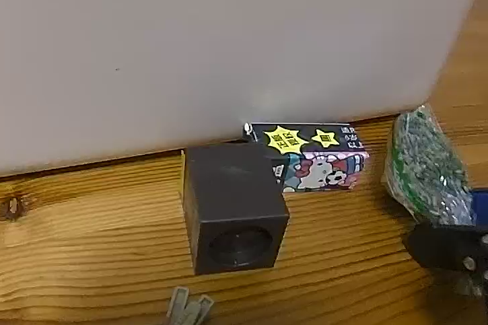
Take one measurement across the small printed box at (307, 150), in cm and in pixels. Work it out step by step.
Physical size ≈ 3.0 cm
Opposite edges: (307, 124), (307, 192)
Apparent size = 192 - 124 = 68 px
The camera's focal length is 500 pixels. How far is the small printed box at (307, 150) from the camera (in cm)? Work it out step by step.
Depth = focal length × physical size / apparent size = 500 × 3.0 / 68 = 22.1 cm
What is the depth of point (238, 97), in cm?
20.6
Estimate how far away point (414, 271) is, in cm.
19.6
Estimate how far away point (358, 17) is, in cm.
18.6
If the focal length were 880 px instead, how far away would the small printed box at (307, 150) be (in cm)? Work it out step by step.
Depth = focal length × physical size / apparent size = 880 × 3.0 / 68 = 38.8 cm
